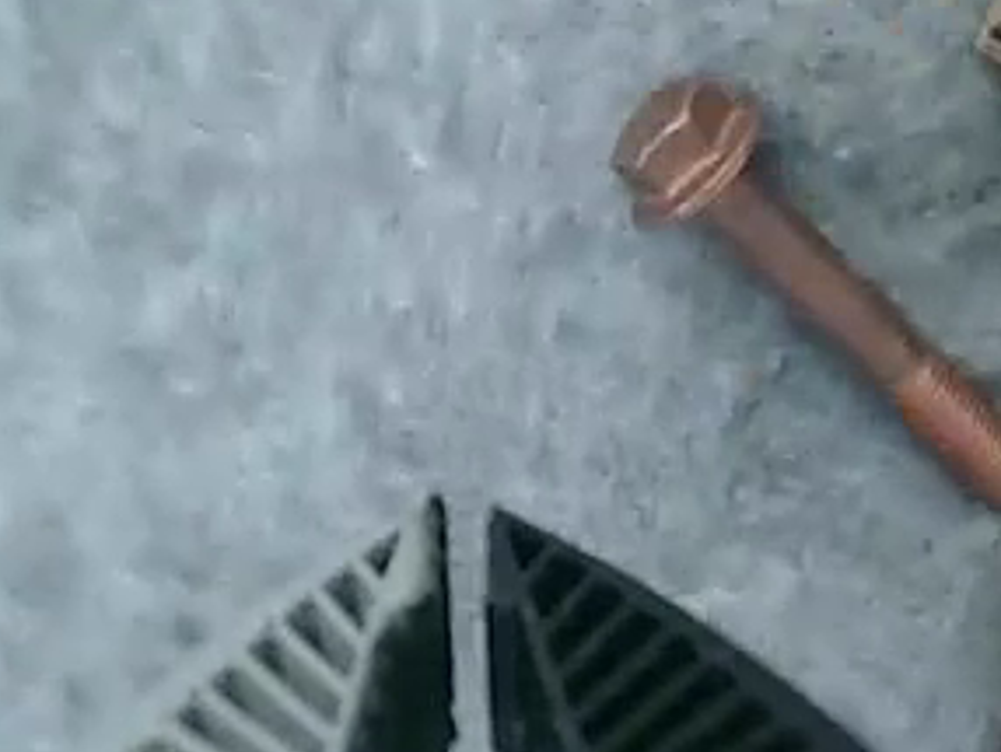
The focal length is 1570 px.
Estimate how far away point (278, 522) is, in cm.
19.7
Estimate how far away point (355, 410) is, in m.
0.195
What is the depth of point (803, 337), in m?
0.198
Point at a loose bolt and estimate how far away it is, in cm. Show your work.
Location: (827, 288)
Endpoints: (646, 95), (962, 487)
Span in the image = sqrt((962 - 646)^2 + (487 - 95)^2) = 504 px
Actual span: about 6.4 cm
Depth = focal length * actual span / span in the image = 1570 * 6.4 / 504 = 19.9 cm
